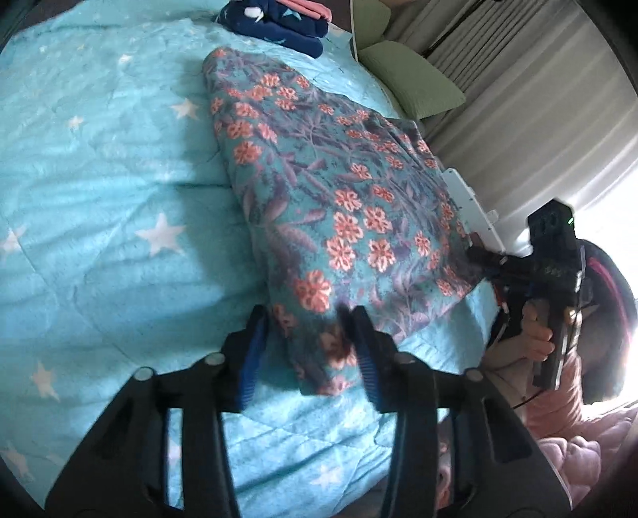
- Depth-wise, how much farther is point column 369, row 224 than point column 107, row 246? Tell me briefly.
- Looks like 4.9 centimeters.
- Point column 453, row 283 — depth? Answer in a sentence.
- The camera is 17.1 centimeters from point column 453, row 283.
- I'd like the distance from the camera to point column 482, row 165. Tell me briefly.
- 86.8 centimeters, roughly.
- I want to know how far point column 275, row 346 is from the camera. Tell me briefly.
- Around 12.8 centimeters.
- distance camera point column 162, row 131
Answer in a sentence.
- Point column 162, row 131 sits about 13.6 centimeters away.
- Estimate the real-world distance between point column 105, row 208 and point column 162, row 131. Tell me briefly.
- Somewhere around 7.2 centimeters.
